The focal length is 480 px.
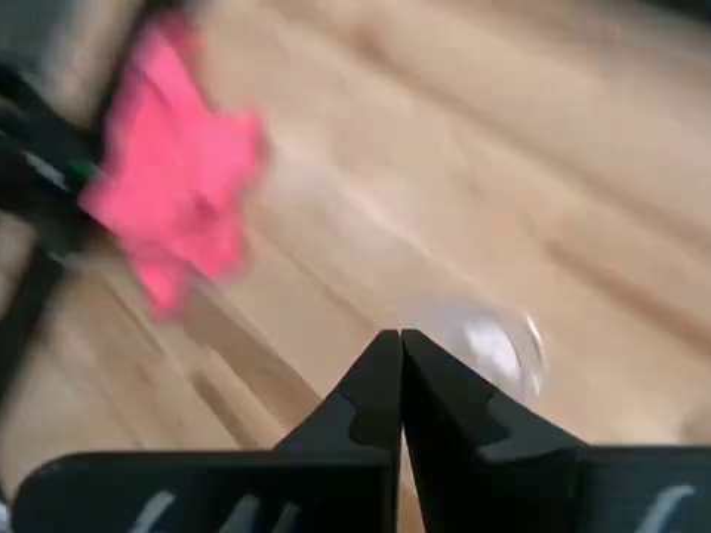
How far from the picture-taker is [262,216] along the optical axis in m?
0.408

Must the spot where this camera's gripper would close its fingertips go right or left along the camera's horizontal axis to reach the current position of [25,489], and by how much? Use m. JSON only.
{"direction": "left", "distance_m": 0.036}

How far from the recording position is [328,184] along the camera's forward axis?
37.8 centimetres

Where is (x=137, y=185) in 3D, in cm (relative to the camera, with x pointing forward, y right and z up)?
(43.3, -19.6, 7.2)

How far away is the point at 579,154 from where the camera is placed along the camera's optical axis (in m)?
0.288

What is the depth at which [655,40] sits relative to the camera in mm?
272

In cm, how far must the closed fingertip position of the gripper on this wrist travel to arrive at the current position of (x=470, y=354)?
21.6

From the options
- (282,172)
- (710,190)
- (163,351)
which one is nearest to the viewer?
(710,190)

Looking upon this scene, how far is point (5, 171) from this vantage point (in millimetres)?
450

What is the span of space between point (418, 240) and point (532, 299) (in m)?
0.086

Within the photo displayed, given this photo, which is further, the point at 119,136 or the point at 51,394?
the point at 51,394

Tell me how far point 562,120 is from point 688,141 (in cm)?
6.8

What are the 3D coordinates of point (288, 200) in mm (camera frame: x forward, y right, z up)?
(397, -55, 54)

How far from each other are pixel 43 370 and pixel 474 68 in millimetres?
561

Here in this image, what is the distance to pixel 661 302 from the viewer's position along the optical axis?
0.261 metres

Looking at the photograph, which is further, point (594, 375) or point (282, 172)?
point (282, 172)

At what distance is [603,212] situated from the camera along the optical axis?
0.915 feet

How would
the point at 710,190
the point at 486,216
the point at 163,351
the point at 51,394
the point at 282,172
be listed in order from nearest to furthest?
the point at 710,190 < the point at 486,216 < the point at 282,172 < the point at 163,351 < the point at 51,394

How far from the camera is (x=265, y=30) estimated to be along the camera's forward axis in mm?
422

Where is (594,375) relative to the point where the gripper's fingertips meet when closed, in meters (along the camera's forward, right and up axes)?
(0.166, 0.127, -0.044)

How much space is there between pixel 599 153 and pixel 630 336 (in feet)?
0.354

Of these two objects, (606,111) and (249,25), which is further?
(249,25)

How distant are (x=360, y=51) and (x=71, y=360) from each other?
0.446 m

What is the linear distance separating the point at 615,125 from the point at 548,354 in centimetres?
14.1

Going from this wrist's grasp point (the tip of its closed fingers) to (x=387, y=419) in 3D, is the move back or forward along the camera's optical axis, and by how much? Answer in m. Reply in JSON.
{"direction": "back", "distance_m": 0.044}

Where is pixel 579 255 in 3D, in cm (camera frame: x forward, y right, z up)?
(28.4, 13.3, 0.7)

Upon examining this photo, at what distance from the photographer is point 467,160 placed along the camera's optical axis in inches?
12.70
